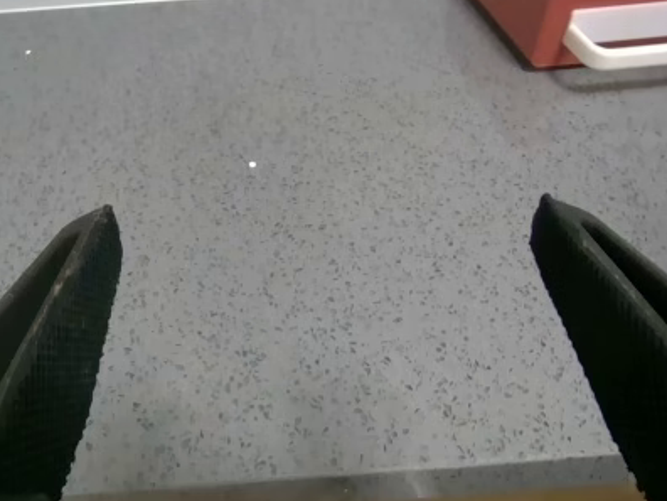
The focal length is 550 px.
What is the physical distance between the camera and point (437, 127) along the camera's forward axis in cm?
44.8

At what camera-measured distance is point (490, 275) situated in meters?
0.34

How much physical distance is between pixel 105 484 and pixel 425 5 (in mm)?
564

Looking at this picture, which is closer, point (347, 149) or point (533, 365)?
point (533, 365)

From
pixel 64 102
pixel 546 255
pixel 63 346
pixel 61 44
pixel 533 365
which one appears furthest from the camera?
pixel 61 44

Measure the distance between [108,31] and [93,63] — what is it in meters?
0.07

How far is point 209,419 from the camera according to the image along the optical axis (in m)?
0.27

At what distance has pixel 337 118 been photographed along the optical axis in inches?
17.86

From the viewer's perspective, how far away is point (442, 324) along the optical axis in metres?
0.32

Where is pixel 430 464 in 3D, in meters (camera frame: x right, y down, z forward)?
(0.045, 0.101, 0.262)

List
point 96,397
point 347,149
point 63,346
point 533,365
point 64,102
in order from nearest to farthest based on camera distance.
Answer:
point 63,346 < point 96,397 < point 533,365 < point 347,149 < point 64,102

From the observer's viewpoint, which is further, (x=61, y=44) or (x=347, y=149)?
(x=61, y=44)

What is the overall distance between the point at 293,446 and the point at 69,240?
0.19 m

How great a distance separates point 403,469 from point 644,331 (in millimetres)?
195

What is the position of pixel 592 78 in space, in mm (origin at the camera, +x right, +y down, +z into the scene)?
(230, -154, 503)

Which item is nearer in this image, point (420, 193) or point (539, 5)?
point (420, 193)

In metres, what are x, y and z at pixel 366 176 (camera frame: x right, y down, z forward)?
(0.023, -0.055, 0.404)

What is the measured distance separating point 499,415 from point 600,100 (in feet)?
1.06

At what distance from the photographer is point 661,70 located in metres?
0.52

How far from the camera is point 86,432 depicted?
26.3 cm

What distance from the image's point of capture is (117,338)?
0.30m

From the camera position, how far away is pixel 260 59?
0.52 m

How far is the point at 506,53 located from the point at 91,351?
52.8 cm
